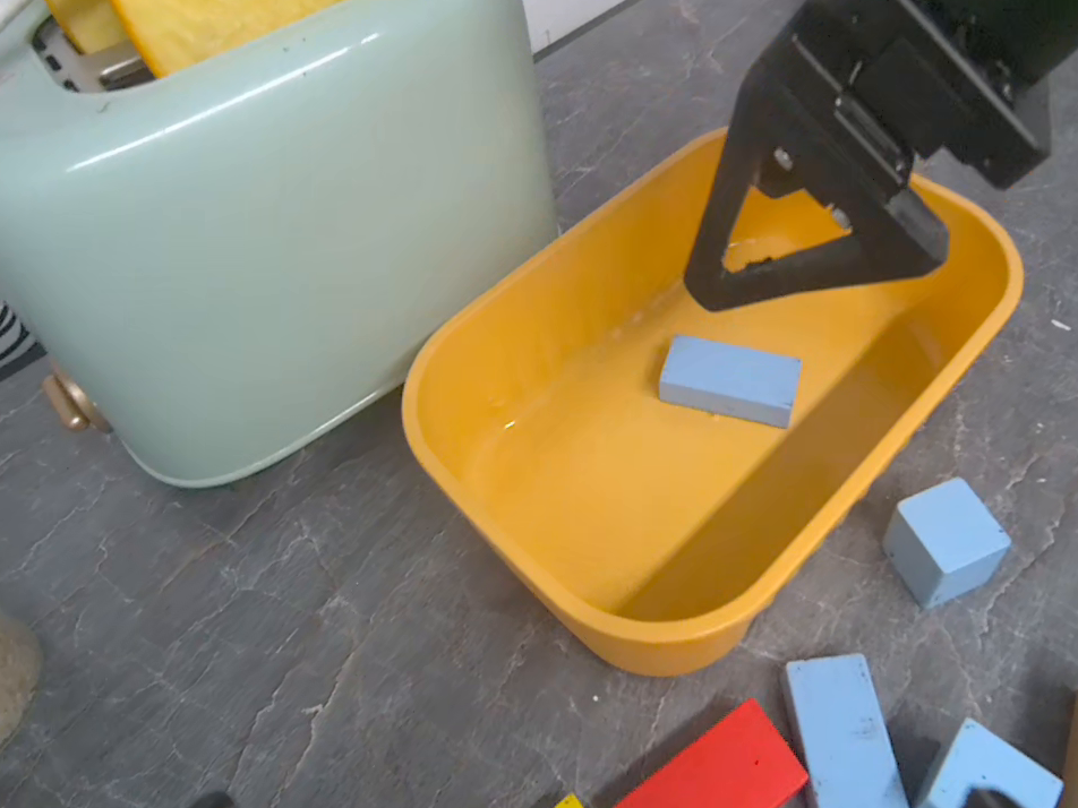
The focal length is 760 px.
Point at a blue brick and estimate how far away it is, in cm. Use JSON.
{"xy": [723, 379], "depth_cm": 34.4}
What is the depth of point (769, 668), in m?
0.284
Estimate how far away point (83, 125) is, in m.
0.236
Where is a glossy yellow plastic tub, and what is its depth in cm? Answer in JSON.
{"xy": [655, 510], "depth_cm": 32.3}
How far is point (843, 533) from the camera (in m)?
0.315
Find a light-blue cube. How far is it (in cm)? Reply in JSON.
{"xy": [949, 544], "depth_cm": 27.6}
